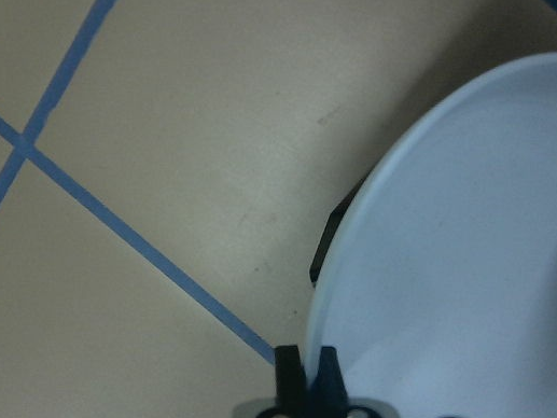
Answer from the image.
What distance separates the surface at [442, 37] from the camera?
22.7 centimeters.
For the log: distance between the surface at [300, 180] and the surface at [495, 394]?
13.7 centimeters.
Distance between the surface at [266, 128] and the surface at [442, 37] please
9.3 centimeters.
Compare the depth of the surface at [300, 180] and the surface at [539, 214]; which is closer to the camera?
The surface at [539, 214].
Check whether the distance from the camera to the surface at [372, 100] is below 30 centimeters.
Yep.
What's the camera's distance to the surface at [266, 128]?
25.7 centimeters.
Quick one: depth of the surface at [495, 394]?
23.4 centimeters.
